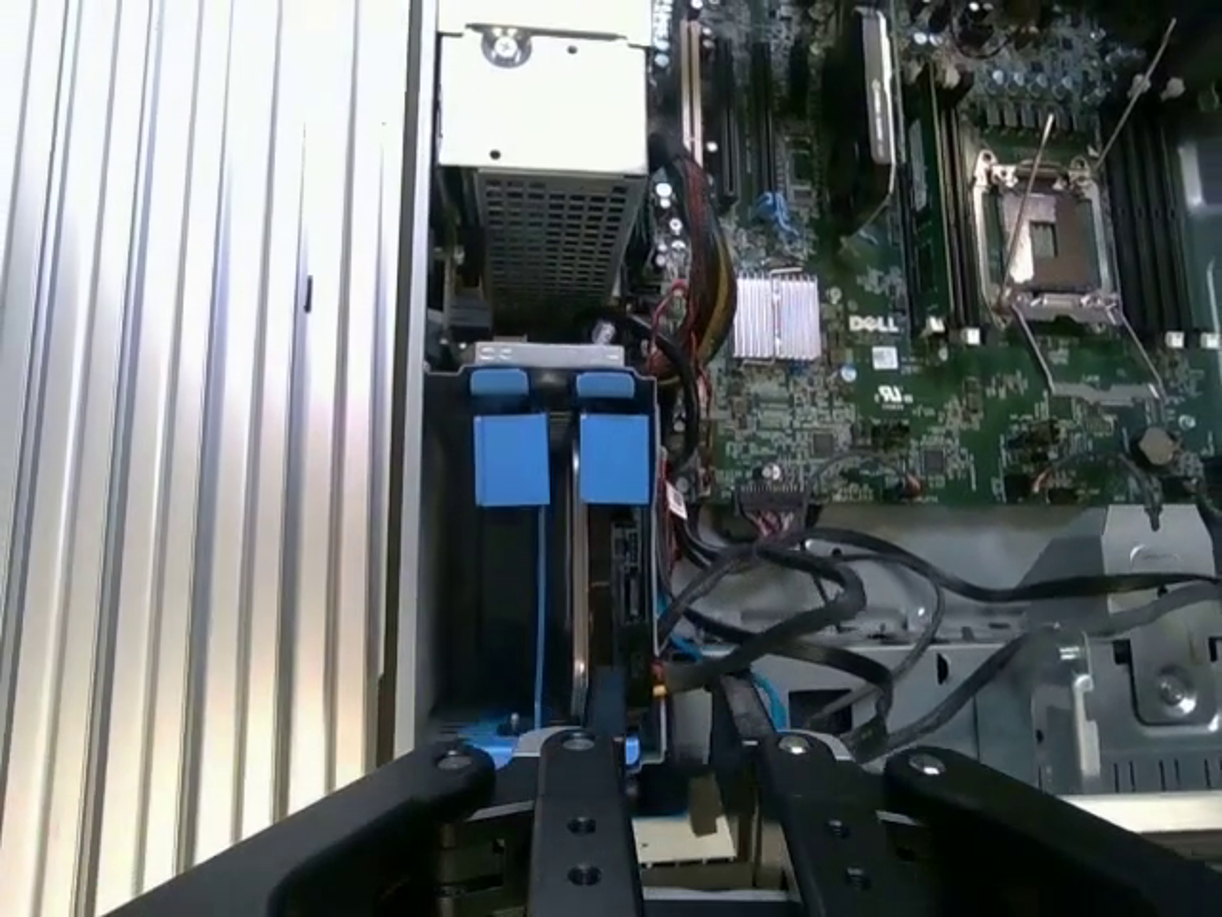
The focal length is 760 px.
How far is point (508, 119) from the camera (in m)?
0.22
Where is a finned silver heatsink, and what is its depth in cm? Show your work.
Location: (774, 318)
Endpoints: (778, 279), (778, 360)
Size in the image = 360 - 279 = 81 px
Actual size: about 4.1 cm
Depth = focal length * actual size / size in the image = 760 * 4.1 / 81 = 38.5 cm
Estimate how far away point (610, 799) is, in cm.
10.4
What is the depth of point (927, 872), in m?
0.11
